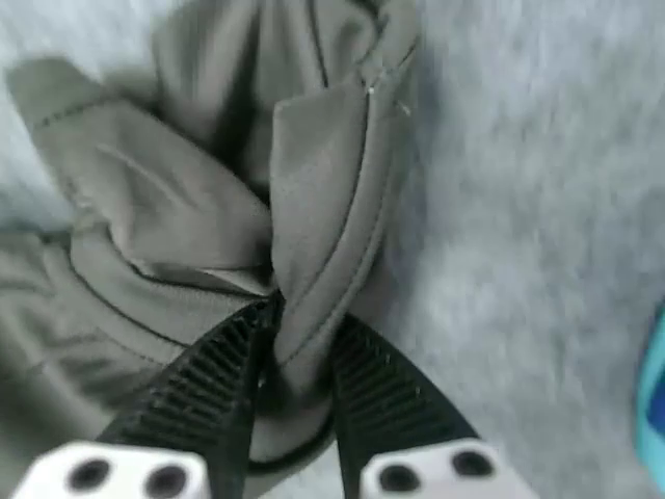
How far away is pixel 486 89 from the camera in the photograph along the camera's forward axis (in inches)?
4.99

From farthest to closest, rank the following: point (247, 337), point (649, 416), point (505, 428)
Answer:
point (505, 428), point (649, 416), point (247, 337)

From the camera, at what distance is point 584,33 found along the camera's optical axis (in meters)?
0.12

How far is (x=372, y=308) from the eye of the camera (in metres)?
0.16

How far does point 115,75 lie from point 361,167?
0.07 meters

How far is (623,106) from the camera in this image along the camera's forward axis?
0.13m

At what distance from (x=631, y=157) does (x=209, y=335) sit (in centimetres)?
12.3

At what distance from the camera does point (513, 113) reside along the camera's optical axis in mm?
129

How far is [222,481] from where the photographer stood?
8.0 centimetres

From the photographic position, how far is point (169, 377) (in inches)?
3.77

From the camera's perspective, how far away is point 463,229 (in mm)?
143

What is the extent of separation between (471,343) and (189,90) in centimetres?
11.8

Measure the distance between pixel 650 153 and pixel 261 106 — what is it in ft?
0.35

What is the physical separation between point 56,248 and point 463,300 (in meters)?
0.13

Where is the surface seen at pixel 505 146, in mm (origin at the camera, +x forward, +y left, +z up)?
(132, -50, 27)

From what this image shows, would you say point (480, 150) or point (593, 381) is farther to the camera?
point (593, 381)

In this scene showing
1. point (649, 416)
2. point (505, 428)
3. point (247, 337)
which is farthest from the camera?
point (505, 428)

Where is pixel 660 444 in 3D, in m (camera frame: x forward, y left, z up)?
(0.144, -0.103, -0.062)

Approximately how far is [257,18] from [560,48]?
3.06 inches

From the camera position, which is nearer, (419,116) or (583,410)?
(419,116)

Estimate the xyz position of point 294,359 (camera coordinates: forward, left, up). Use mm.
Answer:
(123, 8, -30)

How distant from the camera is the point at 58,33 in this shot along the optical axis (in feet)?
0.43
